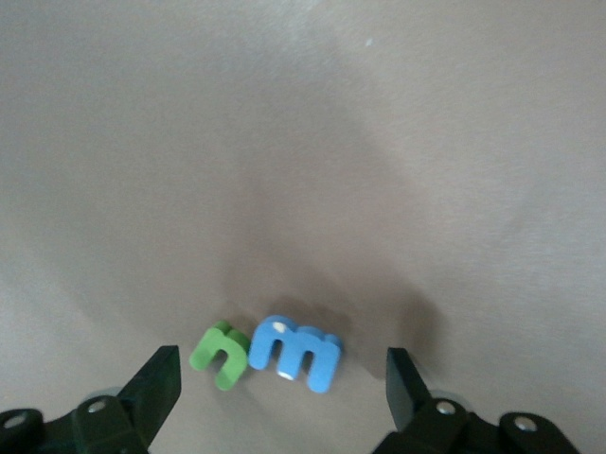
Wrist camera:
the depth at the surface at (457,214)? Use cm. 13.9
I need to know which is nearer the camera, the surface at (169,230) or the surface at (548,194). surface at (548,194)
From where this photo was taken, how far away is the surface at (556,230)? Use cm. 13.3
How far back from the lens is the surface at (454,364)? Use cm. 14.8
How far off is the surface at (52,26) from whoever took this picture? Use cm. 16.0
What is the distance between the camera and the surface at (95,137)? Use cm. 16.5
